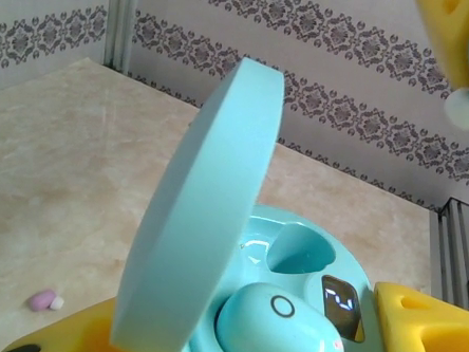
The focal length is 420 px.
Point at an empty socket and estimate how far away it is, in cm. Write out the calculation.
Position in the image: (297, 249)
Edge pixels: (268, 249), (334, 249)
Span in the image = 334 - 268 = 66 px
Real span: about 1.6 cm
Distance = focal length * real span / span in the image = 420 * 1.6 / 66 = 10.2 cm
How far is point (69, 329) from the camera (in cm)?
6.7
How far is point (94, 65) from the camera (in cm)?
79.8
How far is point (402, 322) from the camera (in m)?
0.072
